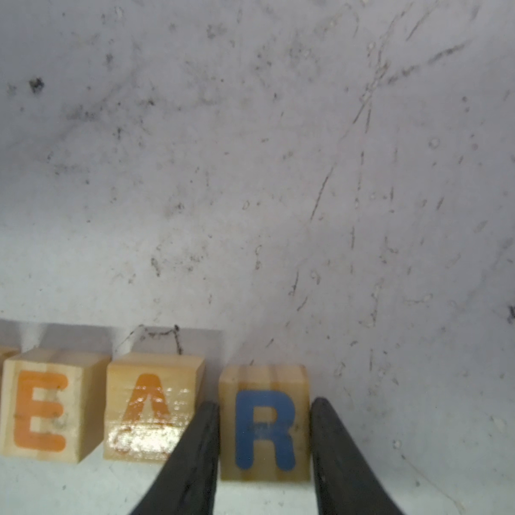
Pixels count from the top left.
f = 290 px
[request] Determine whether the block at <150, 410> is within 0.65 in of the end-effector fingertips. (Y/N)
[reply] N
